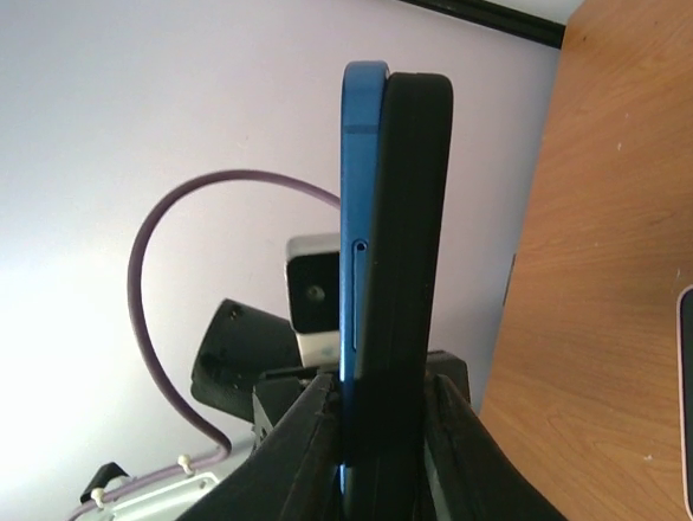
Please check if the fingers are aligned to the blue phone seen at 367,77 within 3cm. No
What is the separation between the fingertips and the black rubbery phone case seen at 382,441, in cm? Approx. 2.3cm
